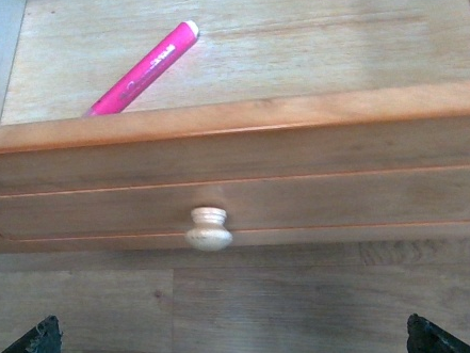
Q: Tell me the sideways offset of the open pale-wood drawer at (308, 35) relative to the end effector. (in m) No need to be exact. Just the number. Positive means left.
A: -0.07
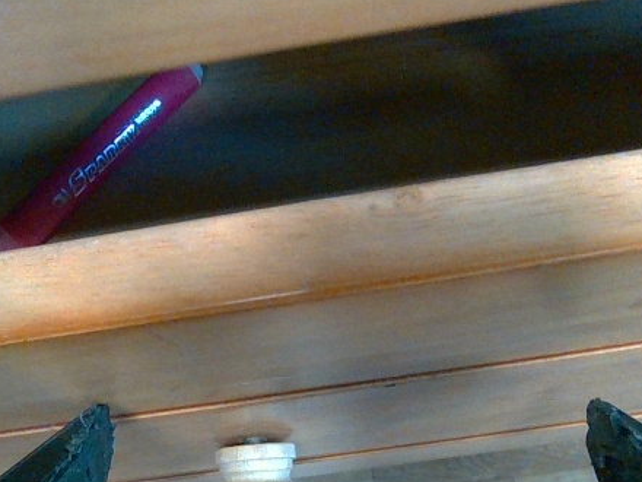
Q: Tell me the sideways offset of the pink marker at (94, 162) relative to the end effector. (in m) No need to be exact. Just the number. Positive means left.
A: 0.08
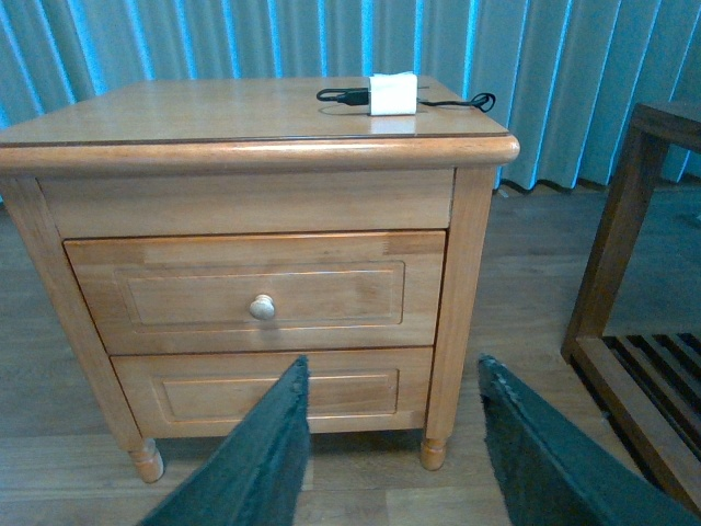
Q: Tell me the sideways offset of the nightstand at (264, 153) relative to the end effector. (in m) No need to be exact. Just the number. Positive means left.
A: 0.08
